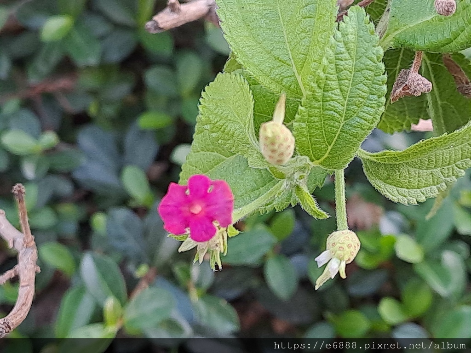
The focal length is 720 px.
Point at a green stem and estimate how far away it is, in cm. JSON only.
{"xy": [340, 200], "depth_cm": 12.5}
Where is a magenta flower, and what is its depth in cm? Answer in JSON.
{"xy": [197, 207], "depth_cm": 11.4}
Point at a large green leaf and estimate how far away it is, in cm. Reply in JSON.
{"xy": [343, 95], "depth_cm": 11.8}
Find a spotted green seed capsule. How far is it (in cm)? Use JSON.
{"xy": [276, 137], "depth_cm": 10.3}
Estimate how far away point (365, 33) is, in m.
0.115
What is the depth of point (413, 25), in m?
0.131
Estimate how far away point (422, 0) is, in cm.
13.2
